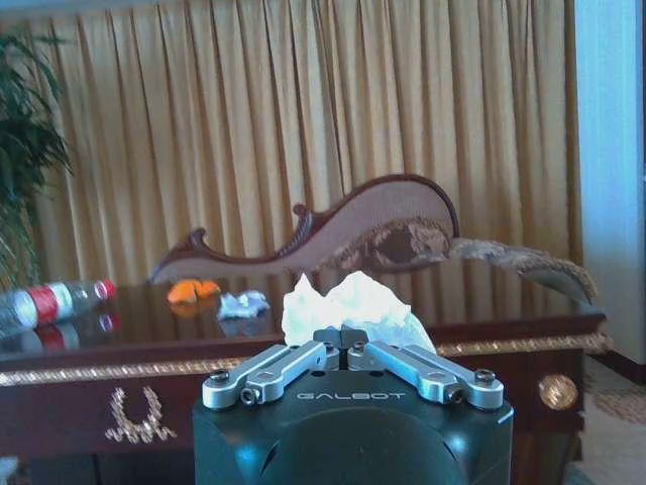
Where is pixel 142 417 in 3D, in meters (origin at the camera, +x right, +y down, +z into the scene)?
(-0.237, 0.233, 0.527)

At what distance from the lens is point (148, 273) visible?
2.758 metres

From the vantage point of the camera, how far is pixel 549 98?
2.494 m

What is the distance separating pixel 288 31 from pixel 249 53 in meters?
0.280

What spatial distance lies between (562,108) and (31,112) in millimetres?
3112

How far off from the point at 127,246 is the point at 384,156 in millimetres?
1861

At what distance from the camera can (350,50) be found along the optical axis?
8.288 feet

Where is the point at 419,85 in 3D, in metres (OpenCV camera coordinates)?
(0.648, -1.027, 2.536)

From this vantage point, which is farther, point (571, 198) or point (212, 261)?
point (571, 198)

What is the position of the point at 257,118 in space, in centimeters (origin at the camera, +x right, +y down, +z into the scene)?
(-39.9, -82.5, 258.2)

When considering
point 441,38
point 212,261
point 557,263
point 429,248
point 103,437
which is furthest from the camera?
point 441,38

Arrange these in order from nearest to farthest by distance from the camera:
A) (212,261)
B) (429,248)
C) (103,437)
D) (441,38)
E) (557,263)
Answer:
(103,437) < (557,263) < (429,248) < (212,261) < (441,38)

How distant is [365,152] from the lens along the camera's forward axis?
261.7cm

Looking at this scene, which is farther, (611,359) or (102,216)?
(102,216)

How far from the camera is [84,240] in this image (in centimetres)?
271.7

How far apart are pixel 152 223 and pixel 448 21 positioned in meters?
2.350

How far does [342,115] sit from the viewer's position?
256.0 cm

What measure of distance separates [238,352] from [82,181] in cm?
273.3

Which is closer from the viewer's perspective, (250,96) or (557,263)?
(557,263)

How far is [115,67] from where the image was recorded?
8.517ft

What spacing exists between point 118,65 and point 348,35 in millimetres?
1528

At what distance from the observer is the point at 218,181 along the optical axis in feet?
8.665

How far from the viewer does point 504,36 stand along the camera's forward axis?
2.460 meters
